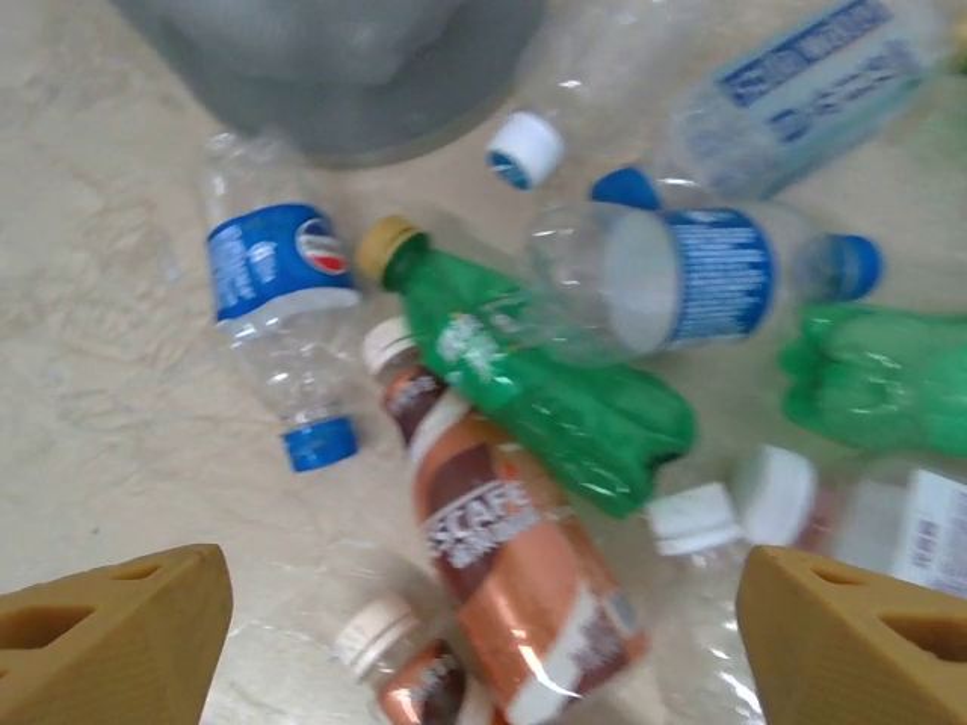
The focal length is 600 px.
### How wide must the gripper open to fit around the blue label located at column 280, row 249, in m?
I'd estimate 0.039 meters.

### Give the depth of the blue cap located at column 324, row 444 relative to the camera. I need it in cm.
Maybe 25.1 centimeters.

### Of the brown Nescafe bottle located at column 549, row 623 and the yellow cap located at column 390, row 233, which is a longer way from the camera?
It's the yellow cap.

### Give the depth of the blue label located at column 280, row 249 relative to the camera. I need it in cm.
Maybe 25.4 centimeters.

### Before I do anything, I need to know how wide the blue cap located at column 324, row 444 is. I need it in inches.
About 0.7 inches, judging by the image.

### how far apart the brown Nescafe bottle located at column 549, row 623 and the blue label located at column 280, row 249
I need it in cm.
Roughly 18.2 centimeters in a straight line.

